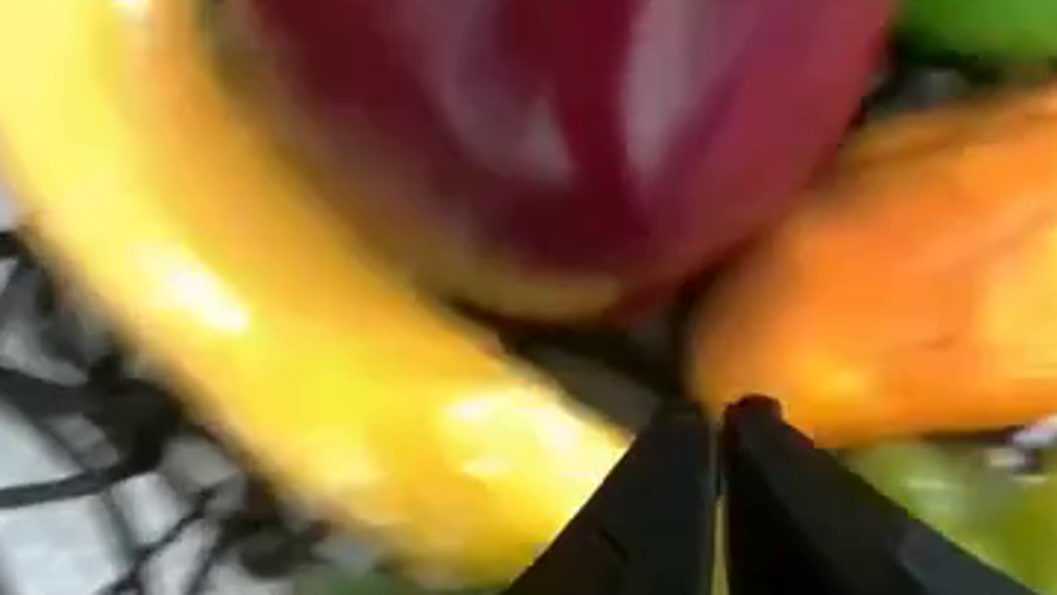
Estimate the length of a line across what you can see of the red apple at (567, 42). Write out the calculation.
Actual size ≈ 7.6 cm
Opposite edges: (259, 42), (879, 42)
Apparent size = 879 - 259 = 620 px
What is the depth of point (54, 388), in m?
0.159
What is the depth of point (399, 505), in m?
0.121
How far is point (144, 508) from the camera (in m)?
0.162
